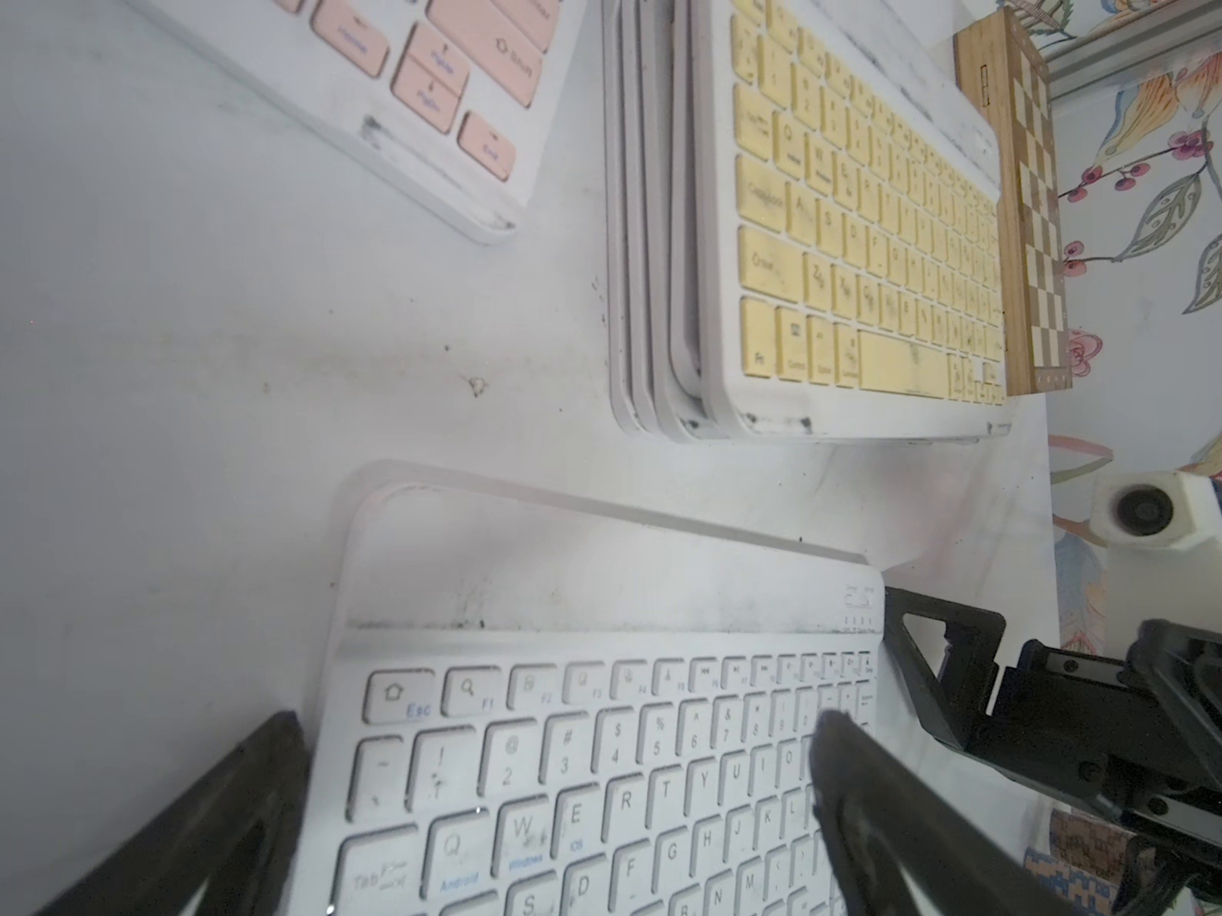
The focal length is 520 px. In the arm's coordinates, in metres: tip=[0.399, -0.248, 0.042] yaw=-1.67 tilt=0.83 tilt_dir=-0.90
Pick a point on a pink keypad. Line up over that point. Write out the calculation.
Pink keypad: pixel (487, 145)
Spot straight below the gripper: (493, 701)
Error right in the picture: about -0.002 m
Error up in the picture: about 0.119 m
Picture right, in the arm's axes = (cos(yaw), sin(yaw)) = (cos(-1.67), sin(-1.67)) = (-0.099, -0.995)
Picture up, in the arm's axes = (-sin(yaw), cos(yaw)) = (0.995, -0.099)
Move = error right * picture right + error up * picture up = -0.002 * (-0.099, -0.995) + 0.119 * (0.995, -0.099) = (0.119, -0.010) m
Goal = tip + move = (0.399, -0.248) + (0.119, -0.010) = (0.518, -0.258) m
Distance to move = sqrt(0.119^2 + (-0.010)^2) = 0.119 m
Lined up already (within 0.02 m)? 0.119 >= 0.02, so no
